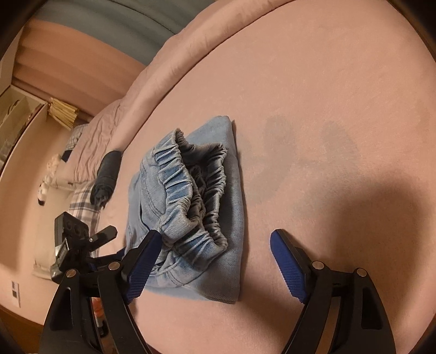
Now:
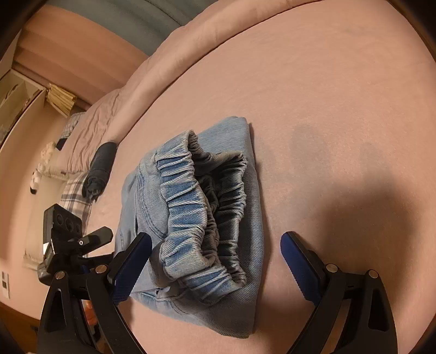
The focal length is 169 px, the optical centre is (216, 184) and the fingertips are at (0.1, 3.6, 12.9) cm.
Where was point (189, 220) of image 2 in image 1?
[180, 195]
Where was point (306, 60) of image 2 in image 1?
[282, 59]
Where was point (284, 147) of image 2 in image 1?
[258, 136]
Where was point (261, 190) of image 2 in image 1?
[241, 173]
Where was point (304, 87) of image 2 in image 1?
[278, 84]
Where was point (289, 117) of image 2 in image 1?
[264, 111]
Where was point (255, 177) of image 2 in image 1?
[235, 163]
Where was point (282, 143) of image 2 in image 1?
[257, 133]
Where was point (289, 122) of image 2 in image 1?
[264, 115]
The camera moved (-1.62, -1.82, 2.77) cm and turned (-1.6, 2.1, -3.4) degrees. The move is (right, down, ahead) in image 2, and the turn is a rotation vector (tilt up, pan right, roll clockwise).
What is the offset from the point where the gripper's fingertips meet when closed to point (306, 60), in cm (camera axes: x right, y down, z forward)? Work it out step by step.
Match in image 1: (282, 59)
Lens distortion: too large to triangulate
Depth by eye: about 13.4 cm
Right of the camera: about 10.4 cm
Down from the camera: about -14.4 cm
From the fingertips = (right, down, depth) - fingertips = (10.4, -14.4, 13.4) - (0.1, 3.6, 12.9) = (10.3, -18.0, 0.5) cm
Between the fingers? no
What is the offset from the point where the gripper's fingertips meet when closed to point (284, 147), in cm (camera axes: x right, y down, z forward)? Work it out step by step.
Match in image 1: (258, 136)
Lens distortion: too large to triangulate
Depth by eye: about 12.3 cm
Right of the camera: about 5.4 cm
Down from the camera: about -2.9 cm
From the fingertips = (right, down, depth) - fingertips = (5.4, -2.9, 12.3) - (0.1, 3.6, 12.9) = (5.3, -6.5, -0.6) cm
Between the fingers? no
